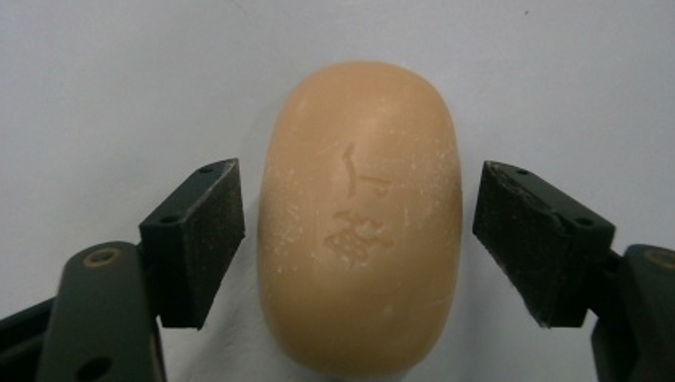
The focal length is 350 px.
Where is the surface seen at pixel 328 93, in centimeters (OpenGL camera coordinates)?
(-0.2, 2.5, -9.0)

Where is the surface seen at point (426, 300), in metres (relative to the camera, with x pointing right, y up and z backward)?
(0.021, -0.026, -0.083)

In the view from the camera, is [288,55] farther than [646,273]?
Yes

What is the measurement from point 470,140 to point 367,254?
0.213ft

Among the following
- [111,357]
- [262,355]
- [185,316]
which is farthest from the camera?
[262,355]

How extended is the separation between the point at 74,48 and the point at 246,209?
3.54 inches

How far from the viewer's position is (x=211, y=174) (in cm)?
8.9

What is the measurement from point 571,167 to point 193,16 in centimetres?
14.6

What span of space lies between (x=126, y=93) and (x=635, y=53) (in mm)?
184

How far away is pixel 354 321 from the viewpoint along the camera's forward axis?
0.09m

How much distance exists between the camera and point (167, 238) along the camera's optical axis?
68 mm

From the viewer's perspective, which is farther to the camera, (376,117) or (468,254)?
(468,254)

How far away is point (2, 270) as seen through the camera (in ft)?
0.38

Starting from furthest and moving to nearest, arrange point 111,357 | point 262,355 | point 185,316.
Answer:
point 262,355, point 185,316, point 111,357

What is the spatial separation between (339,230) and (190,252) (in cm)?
3.2

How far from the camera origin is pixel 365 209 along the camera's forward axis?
81 millimetres

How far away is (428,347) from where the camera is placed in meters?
0.09

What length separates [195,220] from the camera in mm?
73

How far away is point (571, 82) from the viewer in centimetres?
12.4

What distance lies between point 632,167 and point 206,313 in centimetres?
14.2

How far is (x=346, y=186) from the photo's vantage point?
0.08 meters

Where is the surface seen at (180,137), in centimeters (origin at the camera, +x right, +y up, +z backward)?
(-5.5, 1.9, -12.2)
